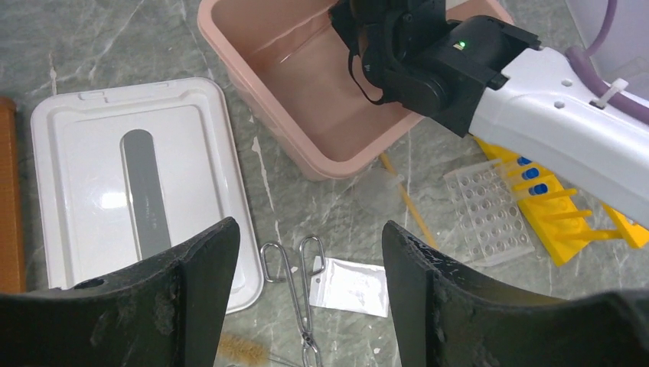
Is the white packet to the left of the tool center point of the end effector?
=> no
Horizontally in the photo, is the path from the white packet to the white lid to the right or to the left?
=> left
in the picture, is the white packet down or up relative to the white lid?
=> down
